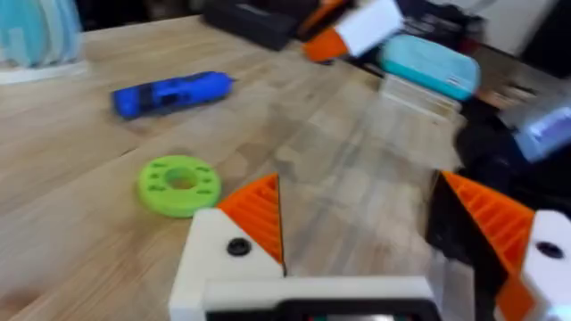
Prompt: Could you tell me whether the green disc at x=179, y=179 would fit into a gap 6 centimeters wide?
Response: No.

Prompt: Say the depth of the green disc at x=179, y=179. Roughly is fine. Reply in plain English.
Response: 39 centimeters from the camera.

